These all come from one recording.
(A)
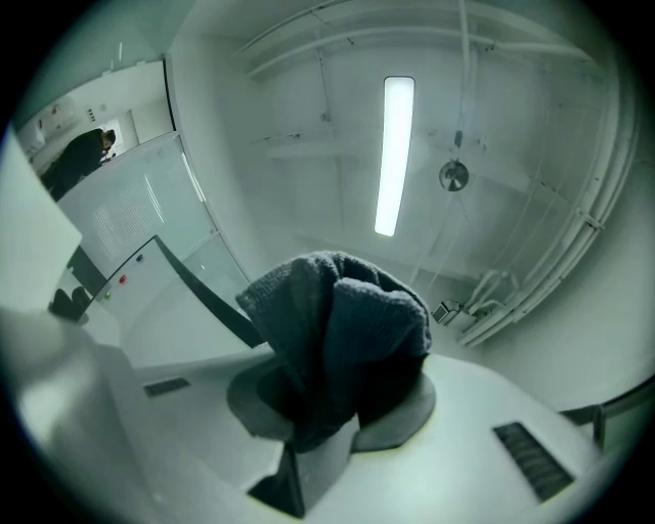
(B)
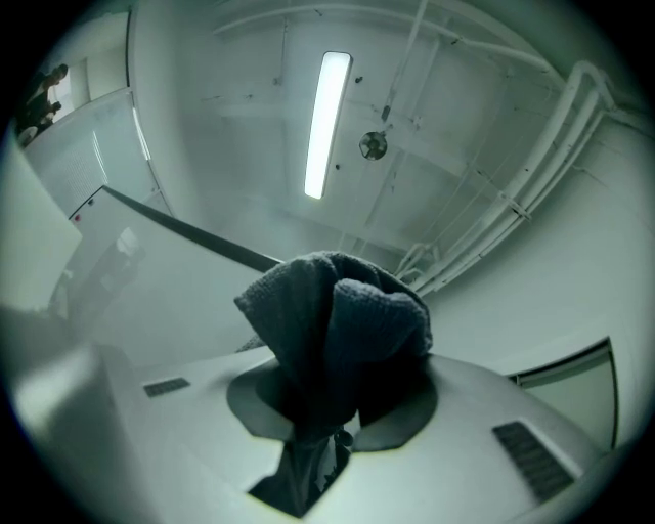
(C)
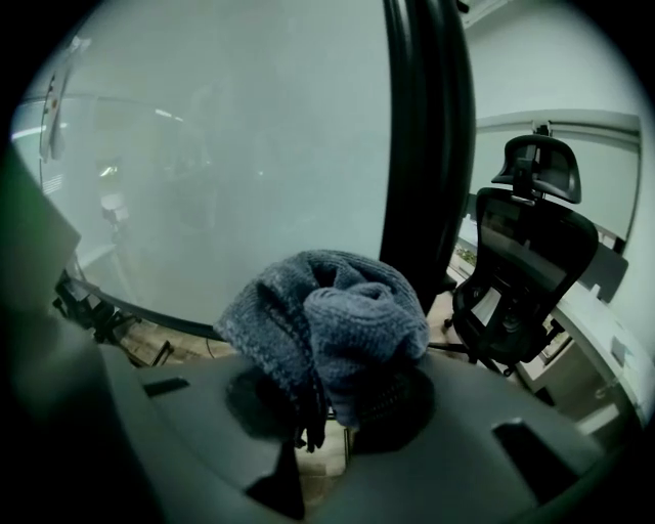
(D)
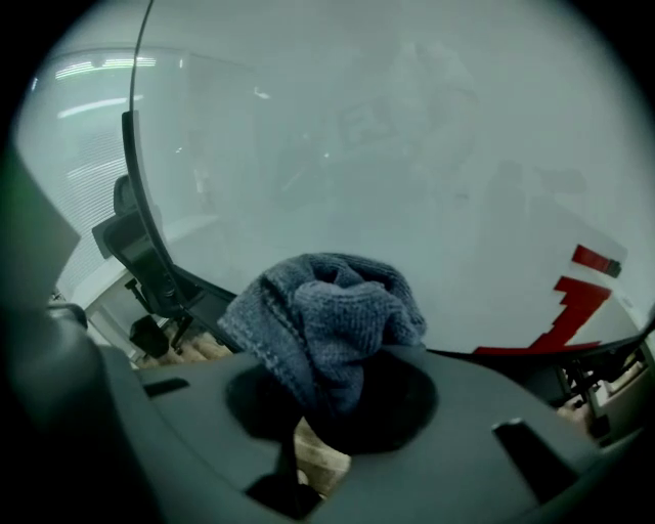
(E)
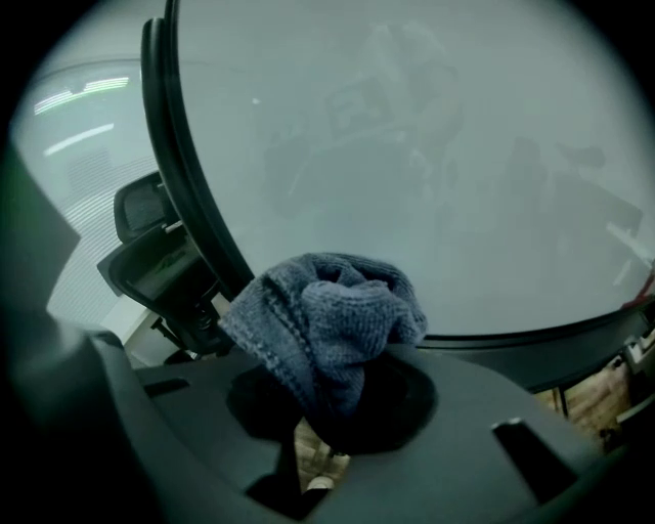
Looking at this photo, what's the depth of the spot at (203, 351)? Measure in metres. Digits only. 0.60
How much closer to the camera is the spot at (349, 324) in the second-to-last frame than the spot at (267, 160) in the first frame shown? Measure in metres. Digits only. 2.00
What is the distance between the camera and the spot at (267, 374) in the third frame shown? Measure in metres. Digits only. 0.06
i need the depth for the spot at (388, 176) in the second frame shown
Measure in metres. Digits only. 1.77
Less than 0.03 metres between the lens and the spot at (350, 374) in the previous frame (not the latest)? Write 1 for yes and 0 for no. 0
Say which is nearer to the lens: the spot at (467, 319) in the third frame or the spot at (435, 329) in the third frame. spot at (467, 319) in the third frame
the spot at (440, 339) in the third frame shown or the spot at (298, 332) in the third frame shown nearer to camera spot at (298, 332) in the third frame shown
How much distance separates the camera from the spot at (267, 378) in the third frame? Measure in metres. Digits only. 0.06
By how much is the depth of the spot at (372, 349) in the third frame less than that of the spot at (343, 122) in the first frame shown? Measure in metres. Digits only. 1.38
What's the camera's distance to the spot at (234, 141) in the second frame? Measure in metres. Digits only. 1.89
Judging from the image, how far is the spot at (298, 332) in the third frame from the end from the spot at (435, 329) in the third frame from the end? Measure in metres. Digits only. 1.40
